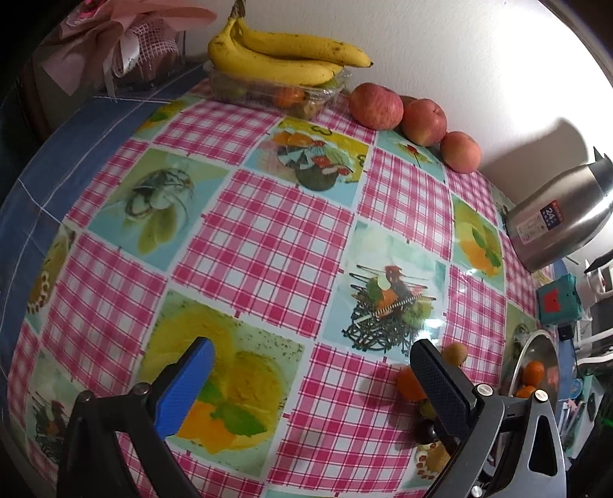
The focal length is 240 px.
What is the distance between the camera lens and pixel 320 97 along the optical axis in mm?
229

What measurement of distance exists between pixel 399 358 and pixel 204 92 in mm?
418

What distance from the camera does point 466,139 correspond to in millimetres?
265

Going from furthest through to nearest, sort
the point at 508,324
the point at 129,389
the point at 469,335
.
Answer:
the point at 508,324 → the point at 469,335 → the point at 129,389

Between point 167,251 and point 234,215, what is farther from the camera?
point 234,215

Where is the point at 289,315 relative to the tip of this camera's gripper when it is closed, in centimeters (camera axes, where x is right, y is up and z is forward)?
(-1.6, 0.0, 4.5)

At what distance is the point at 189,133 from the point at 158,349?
0.23 m

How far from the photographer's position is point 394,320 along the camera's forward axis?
0.637 ft

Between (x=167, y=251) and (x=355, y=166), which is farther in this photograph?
(x=355, y=166)

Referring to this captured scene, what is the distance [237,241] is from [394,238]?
14.8cm

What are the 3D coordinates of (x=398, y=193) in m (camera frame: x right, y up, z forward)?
(0.100, 0.087, 0.245)

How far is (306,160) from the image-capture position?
0.23 m

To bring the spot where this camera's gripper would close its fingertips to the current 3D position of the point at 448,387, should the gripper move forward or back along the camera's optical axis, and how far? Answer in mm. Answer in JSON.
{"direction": "back", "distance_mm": 59}

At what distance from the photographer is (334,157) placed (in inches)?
9.52

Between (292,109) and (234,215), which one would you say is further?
(292,109)

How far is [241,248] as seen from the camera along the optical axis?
0.18m

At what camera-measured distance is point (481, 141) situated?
0.29m

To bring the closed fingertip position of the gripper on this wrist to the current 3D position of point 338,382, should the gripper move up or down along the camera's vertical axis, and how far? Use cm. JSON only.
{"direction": "down", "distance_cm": 5.2}

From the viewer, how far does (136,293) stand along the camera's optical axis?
5.90 inches

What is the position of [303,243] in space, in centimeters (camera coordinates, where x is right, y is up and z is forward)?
(-0.6, 2.3, 19.9)

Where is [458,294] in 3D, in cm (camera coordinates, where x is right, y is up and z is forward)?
(16.2, -2.7, 22.2)

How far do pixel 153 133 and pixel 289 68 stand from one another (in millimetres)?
182

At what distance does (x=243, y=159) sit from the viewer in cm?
21.4

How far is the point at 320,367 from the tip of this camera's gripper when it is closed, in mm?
54

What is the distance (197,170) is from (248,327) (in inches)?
6.29

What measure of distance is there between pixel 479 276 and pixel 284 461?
28.8 centimetres

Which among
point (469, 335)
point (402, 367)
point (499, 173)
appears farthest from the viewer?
point (499, 173)
